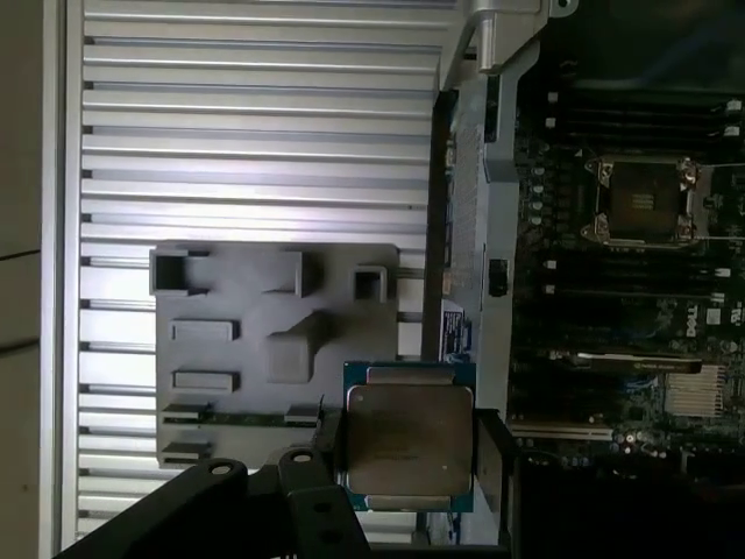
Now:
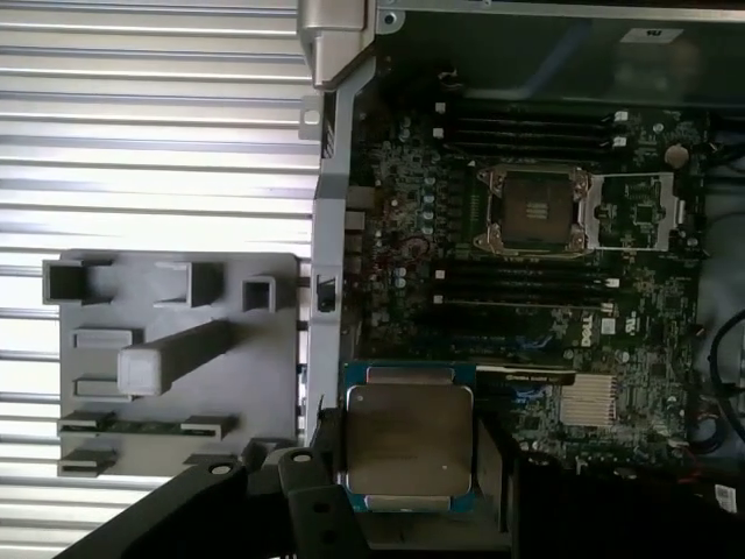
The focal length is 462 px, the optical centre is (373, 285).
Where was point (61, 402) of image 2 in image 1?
[156, 394]
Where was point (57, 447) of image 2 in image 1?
[152, 440]
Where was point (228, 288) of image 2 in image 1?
[330, 278]
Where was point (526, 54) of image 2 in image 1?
[663, 41]
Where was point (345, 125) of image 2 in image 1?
[509, 109]
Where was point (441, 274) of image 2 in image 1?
[553, 264]
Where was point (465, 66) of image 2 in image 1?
[589, 55]
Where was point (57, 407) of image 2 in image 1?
[152, 398]
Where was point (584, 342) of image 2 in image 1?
[689, 333]
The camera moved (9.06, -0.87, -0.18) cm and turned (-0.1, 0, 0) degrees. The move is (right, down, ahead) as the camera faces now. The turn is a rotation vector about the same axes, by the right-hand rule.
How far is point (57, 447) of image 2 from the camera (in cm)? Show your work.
Match in image 1: (152, 440)
Lens distortion: small
Corrected for the turn = (152, 440) rotated by (0.1, 0, 0) degrees = (152, 439)
Parallax in x = 152 - 57 = 95 px
Pixels from centre = 152 - 373 = -221 px
Depth = (focal length * move right - pixels from centre * move ahead) / parallax = (462 * 9.06 - (-221) * (-0.18)) / 95 = (4185.72 - 39.78) / 95 = 4145.94 / 95 = 43.6 cm
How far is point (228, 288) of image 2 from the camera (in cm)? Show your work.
Match in image 1: (330, 278)
Lens distortion: small
Corrected for the turn = (330, 278) rotated by (0.1, 0, 0) degrees = (330, 277)
Parallax in x = 330 - 228 = 102 px
Pixels from centre = 330 - 373 = -43 px
Depth = (focal length * move right - pixels from centre * move ahead) / parallax = (462 * 9.06 - (-43) * (-0.18)) / 102 = (4185.72 - 7.74) / 102 = 4177.98 / 102 = 41.0 cm
